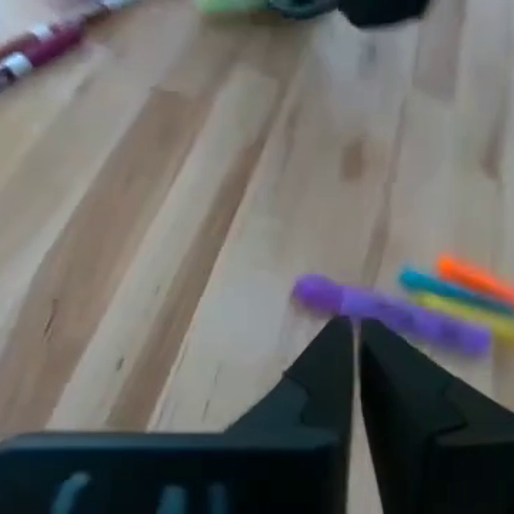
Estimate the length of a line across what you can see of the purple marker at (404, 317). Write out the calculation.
True span ≈ 12.3 cm
Edges: (294, 285), (490, 342)
Apparent span = √((490 - 294)² + (342 - 285)²) = 204 px
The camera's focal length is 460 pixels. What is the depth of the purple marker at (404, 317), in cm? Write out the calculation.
Distance = focal length × true span / apparent span = 460 × 12.3 / 204 = 27.7 cm
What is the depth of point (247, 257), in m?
0.281
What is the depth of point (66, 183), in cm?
27.5
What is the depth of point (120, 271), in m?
0.259
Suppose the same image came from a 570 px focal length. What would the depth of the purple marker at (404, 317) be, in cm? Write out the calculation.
Distance = focal length × true span / apparent span = 570 × 12.3 / 204 = 34.4 cm
